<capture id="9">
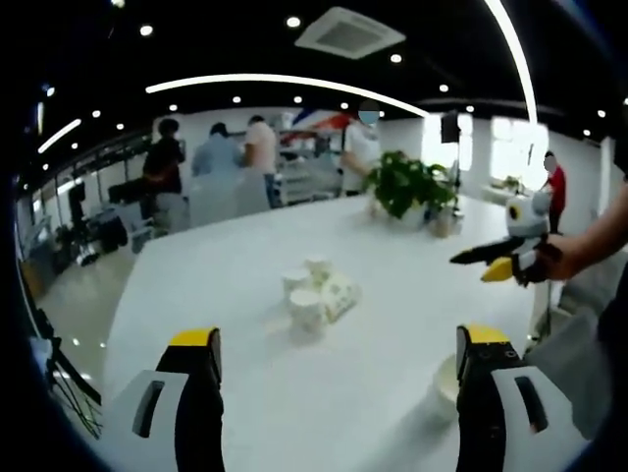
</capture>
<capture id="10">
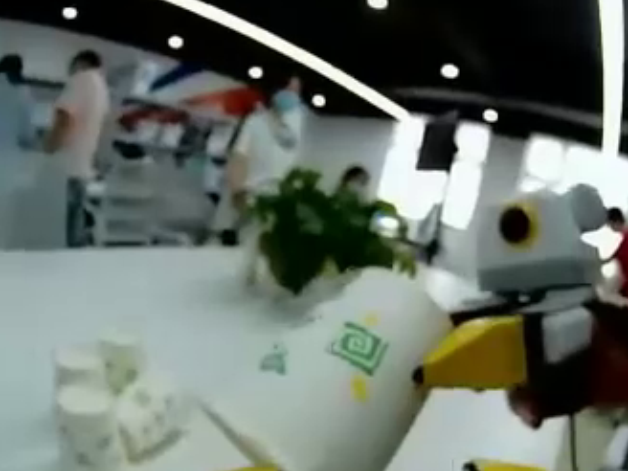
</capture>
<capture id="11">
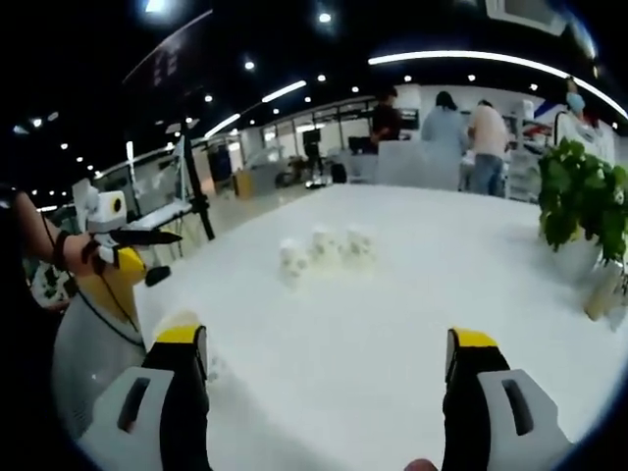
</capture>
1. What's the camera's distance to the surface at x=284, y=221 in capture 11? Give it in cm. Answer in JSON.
{"value_cm": 76}
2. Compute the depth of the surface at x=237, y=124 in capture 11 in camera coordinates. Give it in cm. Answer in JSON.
{"value_cm": 508}
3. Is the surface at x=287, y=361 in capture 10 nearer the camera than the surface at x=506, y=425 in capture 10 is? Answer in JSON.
{"value": true}
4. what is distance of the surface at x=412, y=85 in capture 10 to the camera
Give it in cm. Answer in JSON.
{"value_cm": 504}
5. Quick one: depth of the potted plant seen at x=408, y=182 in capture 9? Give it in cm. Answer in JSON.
{"value_cm": 70}
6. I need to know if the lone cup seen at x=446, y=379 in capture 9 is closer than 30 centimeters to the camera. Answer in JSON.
{"value": true}
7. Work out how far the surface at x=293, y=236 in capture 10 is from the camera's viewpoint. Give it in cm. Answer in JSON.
{"value_cm": 83}
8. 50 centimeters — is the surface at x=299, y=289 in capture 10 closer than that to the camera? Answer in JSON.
{"value": false}
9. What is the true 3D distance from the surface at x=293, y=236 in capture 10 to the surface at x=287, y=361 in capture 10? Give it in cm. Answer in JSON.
{"value_cm": 71}
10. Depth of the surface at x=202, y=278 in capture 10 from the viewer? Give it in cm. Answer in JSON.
{"value_cm": 103}
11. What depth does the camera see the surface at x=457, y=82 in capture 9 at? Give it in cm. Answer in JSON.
{"value_cm": 284}
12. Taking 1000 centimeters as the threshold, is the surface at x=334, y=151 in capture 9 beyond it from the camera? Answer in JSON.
{"value": false}
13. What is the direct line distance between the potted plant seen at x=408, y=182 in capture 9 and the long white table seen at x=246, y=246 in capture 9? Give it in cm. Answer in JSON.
{"value_cm": 62}
